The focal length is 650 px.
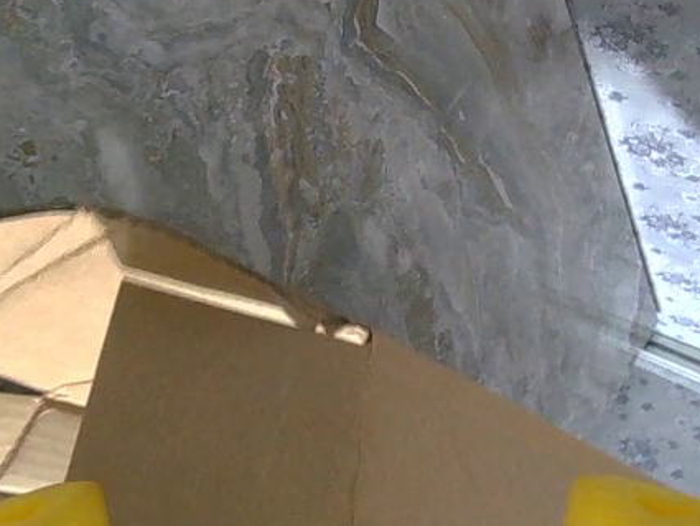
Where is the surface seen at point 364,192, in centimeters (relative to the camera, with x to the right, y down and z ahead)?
(0.7, -3.6, 33.4)

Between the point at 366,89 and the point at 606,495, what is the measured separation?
256 mm

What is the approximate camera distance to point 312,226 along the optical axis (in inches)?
12.45

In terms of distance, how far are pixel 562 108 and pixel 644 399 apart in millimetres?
539

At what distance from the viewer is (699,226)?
0.559 metres

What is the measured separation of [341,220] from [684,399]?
676 mm

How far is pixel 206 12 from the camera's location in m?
0.239

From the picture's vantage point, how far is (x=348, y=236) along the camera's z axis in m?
0.338

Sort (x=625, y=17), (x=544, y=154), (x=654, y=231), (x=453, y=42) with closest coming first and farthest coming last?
1. (x=453, y=42)
2. (x=625, y=17)
3. (x=544, y=154)
4. (x=654, y=231)

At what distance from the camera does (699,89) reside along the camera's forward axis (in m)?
0.416

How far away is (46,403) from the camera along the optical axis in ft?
0.793

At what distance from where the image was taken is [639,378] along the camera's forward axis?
856mm

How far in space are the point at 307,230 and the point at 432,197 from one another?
95 millimetres

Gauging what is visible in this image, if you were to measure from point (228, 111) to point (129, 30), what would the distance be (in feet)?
0.170

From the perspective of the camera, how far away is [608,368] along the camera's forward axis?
0.708 metres

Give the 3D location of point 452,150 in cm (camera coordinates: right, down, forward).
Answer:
(5.8, -6.4, 37.5)

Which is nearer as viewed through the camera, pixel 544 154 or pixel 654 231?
pixel 544 154

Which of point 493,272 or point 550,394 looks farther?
point 550,394

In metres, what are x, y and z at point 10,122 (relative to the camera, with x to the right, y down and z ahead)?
(-0.110, -0.045, 0.203)

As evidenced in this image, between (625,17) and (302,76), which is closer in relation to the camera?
(302,76)

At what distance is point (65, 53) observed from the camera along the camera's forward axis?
208 mm

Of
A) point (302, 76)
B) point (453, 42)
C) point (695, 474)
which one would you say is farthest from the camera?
point (695, 474)

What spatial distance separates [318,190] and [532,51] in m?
0.180
